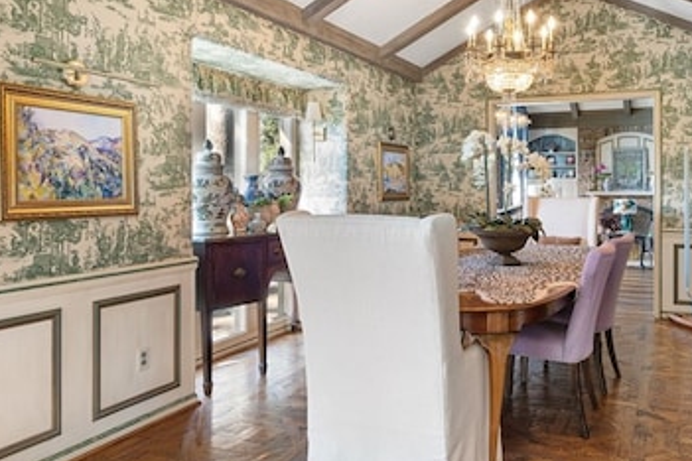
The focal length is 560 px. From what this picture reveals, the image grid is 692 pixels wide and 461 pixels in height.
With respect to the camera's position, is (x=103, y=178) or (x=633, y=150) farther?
(x=633, y=150)

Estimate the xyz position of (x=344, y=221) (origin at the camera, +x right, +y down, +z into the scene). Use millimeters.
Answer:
(9, -35, 1909)

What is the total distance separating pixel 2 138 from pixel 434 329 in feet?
6.31

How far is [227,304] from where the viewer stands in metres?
3.65

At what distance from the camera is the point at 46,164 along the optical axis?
2.70m

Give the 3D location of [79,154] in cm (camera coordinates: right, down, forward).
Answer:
(-119, -37, 283)

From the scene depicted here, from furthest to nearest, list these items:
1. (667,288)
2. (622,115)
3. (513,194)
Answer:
(622,115), (513,194), (667,288)

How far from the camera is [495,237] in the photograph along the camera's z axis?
2855 mm

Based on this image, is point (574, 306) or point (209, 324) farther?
point (209, 324)

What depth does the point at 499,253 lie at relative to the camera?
2.94m

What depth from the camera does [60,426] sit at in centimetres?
281

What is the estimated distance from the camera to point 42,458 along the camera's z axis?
9.04 ft

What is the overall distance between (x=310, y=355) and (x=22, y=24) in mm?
1855

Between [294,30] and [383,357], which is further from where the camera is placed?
[294,30]

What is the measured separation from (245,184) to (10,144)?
7.06 feet

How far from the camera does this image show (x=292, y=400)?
11.1ft

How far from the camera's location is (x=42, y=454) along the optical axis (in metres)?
2.76

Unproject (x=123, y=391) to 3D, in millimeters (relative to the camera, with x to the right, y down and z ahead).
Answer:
(-1052, 775, 3092)

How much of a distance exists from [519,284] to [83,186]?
206 centimetres

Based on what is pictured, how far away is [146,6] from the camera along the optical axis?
3.11 m

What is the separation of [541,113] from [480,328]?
8503mm

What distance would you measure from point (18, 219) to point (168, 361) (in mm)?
1114

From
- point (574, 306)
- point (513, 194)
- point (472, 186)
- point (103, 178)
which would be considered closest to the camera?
point (574, 306)
